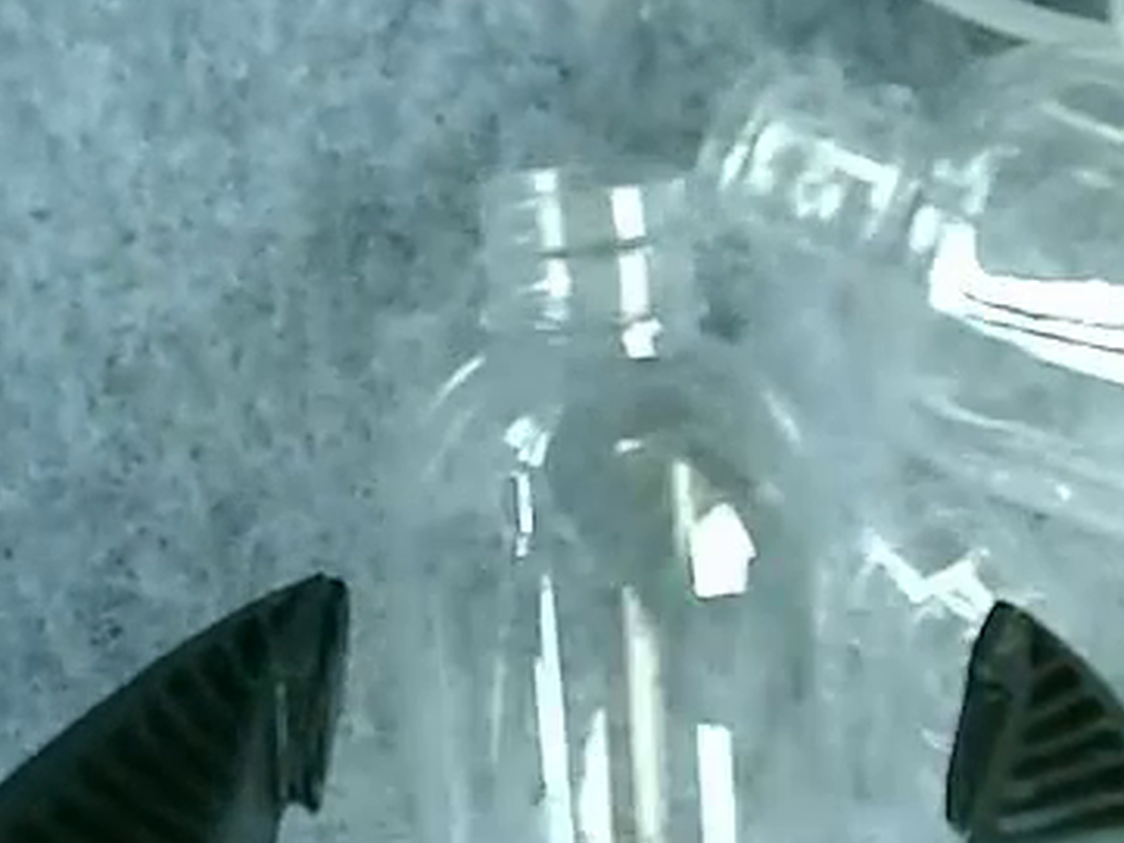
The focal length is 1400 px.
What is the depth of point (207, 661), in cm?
10.9
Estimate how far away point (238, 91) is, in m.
0.133
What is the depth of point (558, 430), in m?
0.145
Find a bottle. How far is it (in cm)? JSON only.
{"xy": [605, 505], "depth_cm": 14.6}
